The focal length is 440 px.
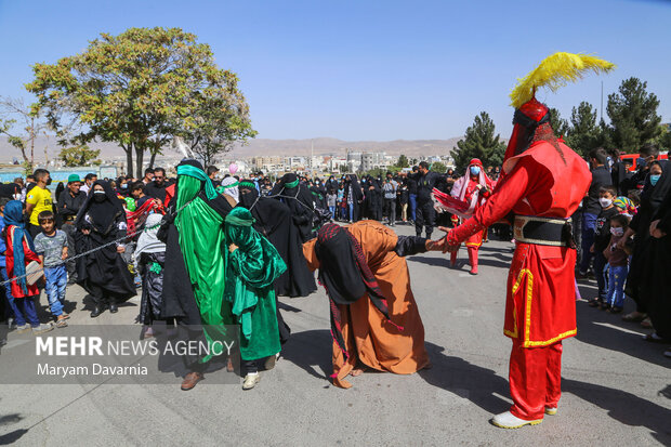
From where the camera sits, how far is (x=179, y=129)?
26.8 m

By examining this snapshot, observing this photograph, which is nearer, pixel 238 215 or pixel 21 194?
pixel 238 215

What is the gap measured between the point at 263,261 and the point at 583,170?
2723 mm

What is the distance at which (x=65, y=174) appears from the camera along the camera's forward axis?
25516 millimetres

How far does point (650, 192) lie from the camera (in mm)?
5211

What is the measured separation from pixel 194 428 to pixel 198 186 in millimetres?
2139

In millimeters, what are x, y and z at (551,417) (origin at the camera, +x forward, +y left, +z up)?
(3389, -1675, -1503)

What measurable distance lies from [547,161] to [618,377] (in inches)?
93.3

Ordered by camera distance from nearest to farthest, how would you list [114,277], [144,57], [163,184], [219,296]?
[219,296] → [114,277] → [163,184] → [144,57]

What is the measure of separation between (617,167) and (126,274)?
32.0 ft

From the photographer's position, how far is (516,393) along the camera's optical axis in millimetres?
3285

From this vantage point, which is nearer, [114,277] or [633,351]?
[633,351]

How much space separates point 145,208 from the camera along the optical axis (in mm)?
6723

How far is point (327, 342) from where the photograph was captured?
206 inches

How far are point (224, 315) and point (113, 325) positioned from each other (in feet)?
9.48

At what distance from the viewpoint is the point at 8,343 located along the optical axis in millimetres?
5555

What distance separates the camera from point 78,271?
6.62 metres

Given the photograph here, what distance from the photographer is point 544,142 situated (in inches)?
127

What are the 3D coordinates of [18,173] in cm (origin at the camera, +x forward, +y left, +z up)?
(2642, 1915, 301)

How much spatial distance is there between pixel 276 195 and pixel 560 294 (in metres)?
5.16

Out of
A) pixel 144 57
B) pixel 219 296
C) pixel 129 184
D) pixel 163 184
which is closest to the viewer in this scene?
pixel 219 296

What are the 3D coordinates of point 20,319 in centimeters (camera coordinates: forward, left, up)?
(598, 432, -132)

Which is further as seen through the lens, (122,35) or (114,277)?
(122,35)
